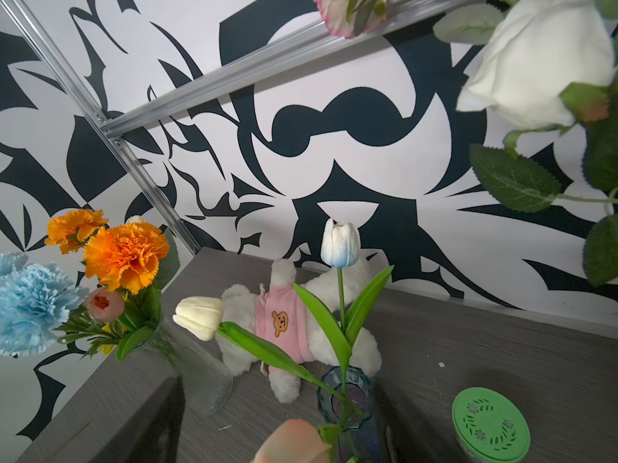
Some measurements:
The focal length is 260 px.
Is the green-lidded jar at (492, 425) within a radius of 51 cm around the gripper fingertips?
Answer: Yes
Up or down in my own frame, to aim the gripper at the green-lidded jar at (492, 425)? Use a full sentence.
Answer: In the gripper's frame, the vertical direction toward the green-lidded jar at (492, 425) is down.
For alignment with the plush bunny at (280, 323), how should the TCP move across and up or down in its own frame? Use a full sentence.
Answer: To line the gripper up with the plush bunny at (280, 323) in its own frame, it should move 1.7 cm left and 22.9 cm down.
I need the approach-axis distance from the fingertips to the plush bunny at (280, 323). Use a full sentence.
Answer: The forward distance from the fingertips along the tool axis to the plush bunny at (280, 323) is 27.3 cm.
